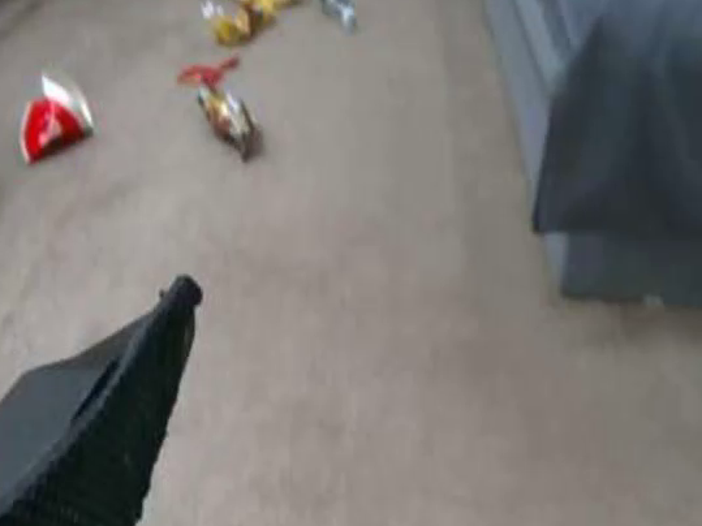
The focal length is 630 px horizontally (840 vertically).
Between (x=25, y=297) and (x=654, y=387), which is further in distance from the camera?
(x=25, y=297)

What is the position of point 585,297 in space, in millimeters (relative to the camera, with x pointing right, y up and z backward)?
(295, -32, -768)

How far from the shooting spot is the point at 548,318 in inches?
29.67

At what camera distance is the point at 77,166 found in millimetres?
1054

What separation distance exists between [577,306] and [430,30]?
2.711ft

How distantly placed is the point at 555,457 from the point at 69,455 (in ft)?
1.927

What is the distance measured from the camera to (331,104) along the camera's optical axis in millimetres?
1198

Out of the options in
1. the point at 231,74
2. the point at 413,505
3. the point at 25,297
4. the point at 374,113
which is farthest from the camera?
the point at 231,74

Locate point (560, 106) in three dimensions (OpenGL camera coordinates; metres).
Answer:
(0.208, 0.116, -0.614)

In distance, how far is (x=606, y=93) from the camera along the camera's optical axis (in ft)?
2.005

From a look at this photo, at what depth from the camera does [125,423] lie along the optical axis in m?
0.093

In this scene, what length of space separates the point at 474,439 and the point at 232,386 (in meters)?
0.263

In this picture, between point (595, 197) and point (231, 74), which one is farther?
point (231, 74)

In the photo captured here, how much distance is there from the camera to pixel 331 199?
3.161 feet

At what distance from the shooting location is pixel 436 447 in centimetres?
62.1

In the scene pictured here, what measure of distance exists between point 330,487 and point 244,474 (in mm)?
84

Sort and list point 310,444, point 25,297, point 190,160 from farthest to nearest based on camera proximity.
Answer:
point 190,160 > point 25,297 > point 310,444

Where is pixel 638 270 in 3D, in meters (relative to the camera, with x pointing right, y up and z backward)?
(0.349, -0.006, -0.734)

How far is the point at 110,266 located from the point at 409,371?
1.371ft

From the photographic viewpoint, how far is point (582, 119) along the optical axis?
0.617 meters

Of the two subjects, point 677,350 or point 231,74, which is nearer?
point 677,350

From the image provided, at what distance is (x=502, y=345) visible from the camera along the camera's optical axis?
72.4cm

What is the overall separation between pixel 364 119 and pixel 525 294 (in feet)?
1.539
